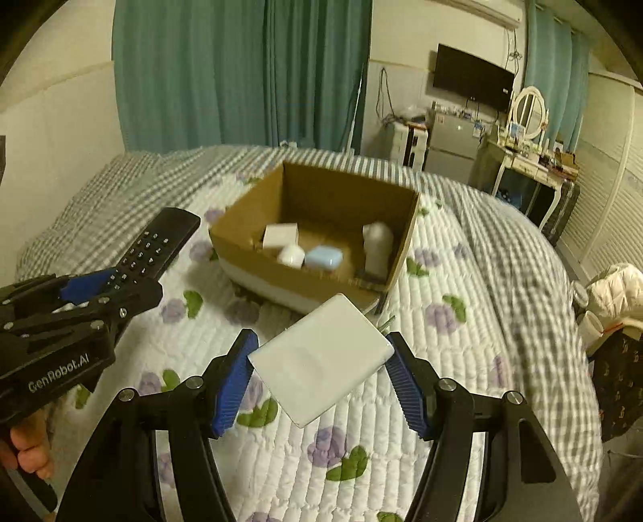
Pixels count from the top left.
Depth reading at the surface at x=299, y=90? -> 6.0 ft
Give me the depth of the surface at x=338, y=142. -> 6.9 ft
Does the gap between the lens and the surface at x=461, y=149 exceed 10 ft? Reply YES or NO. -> NO
